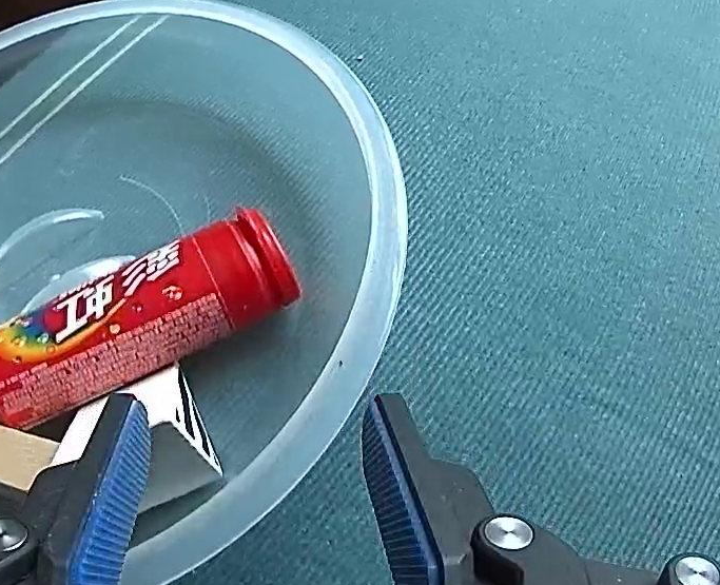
<question>From this vantage point, how far off is the surface at (x=689, y=402)?
A: 33.0 cm
B: 16.5 cm</question>
<answer>B: 16.5 cm</answer>
<question>Along the viewing direction, how far away is the surface at (x=502, y=490)?
A: 7.3 cm
B: 3.4 cm
C: 15.7 cm</question>
<answer>C: 15.7 cm</answer>
<question>At what distance from the camera does the surface at (x=59, y=422) appear?
A: 32.0 cm
B: 66.4 cm
C: 7.4 cm
D: 15.4 cm</question>
<answer>D: 15.4 cm</answer>
<question>Next, the distance between the surface at (x=689, y=402) and the surface at (x=59, y=422).
A: 30.7 cm
B: 17.2 cm</question>
<answer>B: 17.2 cm</answer>
<question>The surface at (x=238, y=511) to the surface at (x=502, y=490), how far?
A: 24.0 cm
B: 12.8 cm
C: 6.9 cm
D: 44.8 cm</question>
<answer>C: 6.9 cm</answer>
